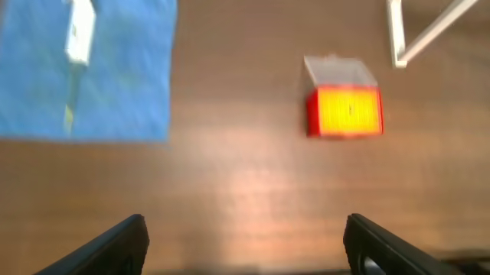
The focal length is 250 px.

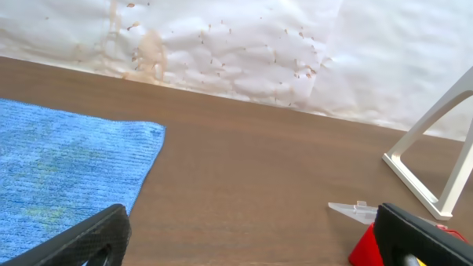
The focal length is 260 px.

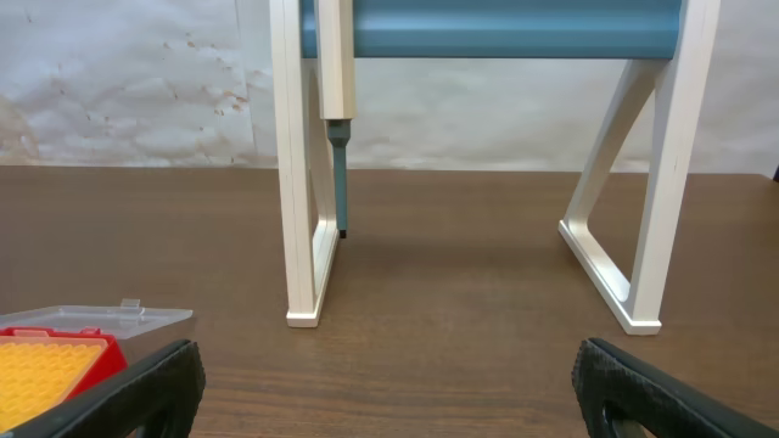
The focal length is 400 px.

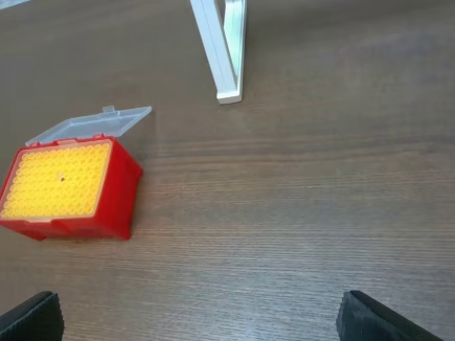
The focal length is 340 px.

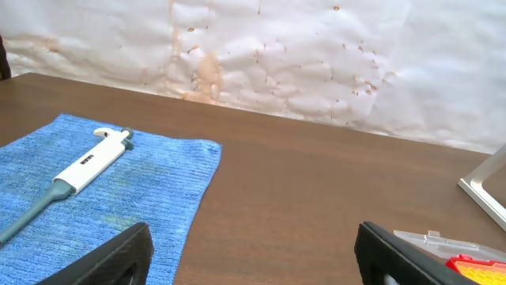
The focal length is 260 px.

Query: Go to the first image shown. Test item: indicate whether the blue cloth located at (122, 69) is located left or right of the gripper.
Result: Left
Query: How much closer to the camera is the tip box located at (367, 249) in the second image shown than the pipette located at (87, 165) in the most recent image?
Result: 4.3 centimetres
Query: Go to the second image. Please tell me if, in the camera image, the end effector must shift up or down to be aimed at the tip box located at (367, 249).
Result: Down
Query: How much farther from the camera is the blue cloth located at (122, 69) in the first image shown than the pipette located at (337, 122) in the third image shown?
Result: 17.7 centimetres
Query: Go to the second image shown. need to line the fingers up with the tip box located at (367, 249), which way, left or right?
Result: Right
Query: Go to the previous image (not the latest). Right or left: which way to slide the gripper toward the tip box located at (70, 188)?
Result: Left
